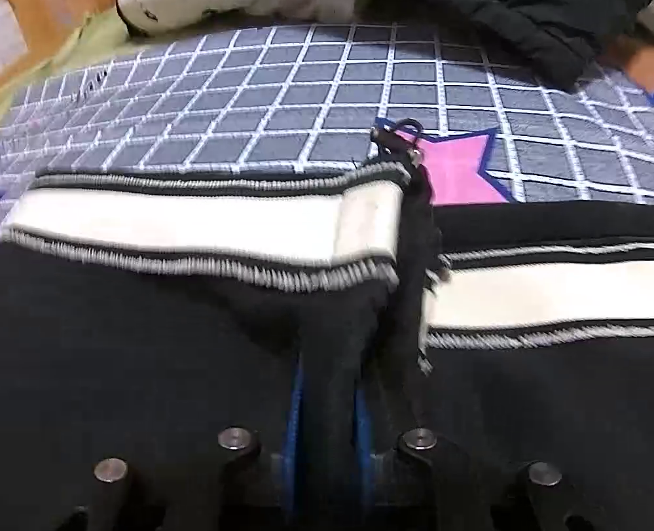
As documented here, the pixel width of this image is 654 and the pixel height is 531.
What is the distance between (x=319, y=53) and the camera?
1.133ft

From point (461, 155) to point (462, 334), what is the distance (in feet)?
0.411

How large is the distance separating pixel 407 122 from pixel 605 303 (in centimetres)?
16.3

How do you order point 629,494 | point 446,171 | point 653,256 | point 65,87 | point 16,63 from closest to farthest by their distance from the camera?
point 629,494 → point 653,256 → point 446,171 → point 65,87 → point 16,63

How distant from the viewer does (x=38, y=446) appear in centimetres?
11.4

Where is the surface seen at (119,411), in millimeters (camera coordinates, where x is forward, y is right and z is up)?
(126, -76, -54)

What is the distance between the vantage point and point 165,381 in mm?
134

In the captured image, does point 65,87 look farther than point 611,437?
Yes

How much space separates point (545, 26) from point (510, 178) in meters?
0.161

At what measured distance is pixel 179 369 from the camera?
137mm

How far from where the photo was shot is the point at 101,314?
152mm

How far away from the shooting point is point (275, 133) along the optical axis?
271 mm

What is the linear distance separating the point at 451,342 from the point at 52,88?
1.895 ft

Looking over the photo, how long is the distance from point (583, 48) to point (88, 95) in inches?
20.91

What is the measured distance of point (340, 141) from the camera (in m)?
0.251

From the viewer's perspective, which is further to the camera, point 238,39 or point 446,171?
point 238,39

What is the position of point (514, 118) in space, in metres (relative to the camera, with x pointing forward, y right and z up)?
(0.247, 0.131, 0.102)

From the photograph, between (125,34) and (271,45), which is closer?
(271,45)

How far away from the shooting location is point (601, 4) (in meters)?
0.228

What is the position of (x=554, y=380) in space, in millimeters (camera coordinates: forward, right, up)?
(127, 83, -43)

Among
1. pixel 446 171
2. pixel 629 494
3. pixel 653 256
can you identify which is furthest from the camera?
pixel 446 171

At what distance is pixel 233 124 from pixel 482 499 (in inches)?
11.41

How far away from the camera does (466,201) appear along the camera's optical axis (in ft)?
0.669
